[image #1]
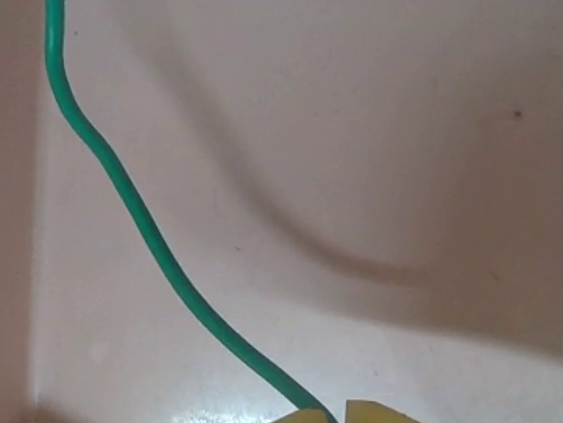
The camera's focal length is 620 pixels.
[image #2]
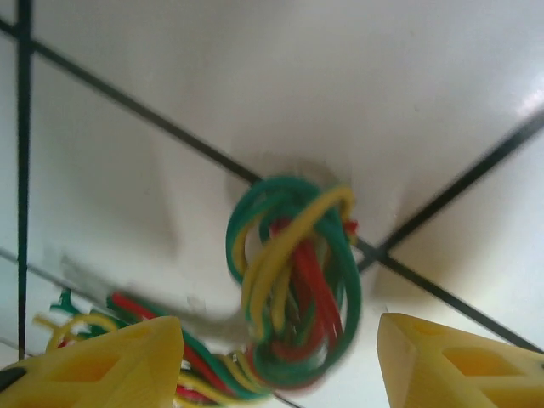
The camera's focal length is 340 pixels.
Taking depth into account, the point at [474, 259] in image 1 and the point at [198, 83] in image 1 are 61 mm apart.
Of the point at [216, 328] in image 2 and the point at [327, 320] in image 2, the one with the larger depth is the point at [216, 328] in image 2.
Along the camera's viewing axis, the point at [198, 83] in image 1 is 119 mm out.
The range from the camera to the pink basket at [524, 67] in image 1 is 99 mm.
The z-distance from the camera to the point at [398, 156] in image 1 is 108 mm.
